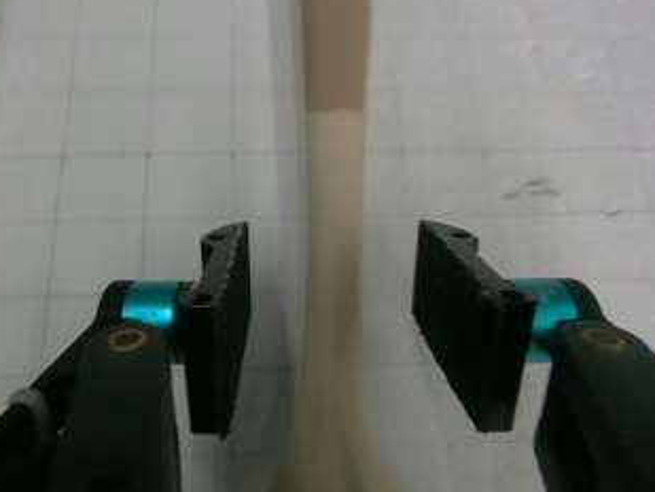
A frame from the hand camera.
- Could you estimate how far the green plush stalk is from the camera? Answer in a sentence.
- I don't see the green plush stalk anywhere in the frame.
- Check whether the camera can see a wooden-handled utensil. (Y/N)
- Y
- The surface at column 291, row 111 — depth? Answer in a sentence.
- The camera is 0.13 m from the surface at column 291, row 111.
